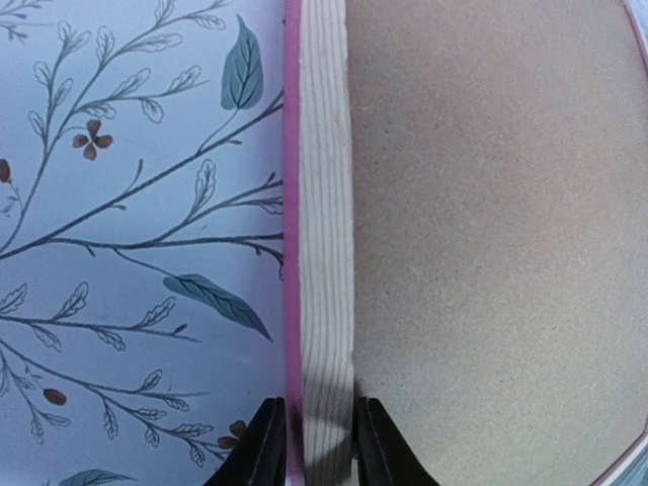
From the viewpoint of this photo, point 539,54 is 4.9 inches away.
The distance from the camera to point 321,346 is 3.2 inches.
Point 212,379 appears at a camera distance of 3.7 inches.
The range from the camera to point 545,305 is 4.7 inches.
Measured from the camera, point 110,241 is 3.4 inches away.
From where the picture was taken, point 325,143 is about 3.3 inches away.
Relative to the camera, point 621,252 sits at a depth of 5.7 inches.
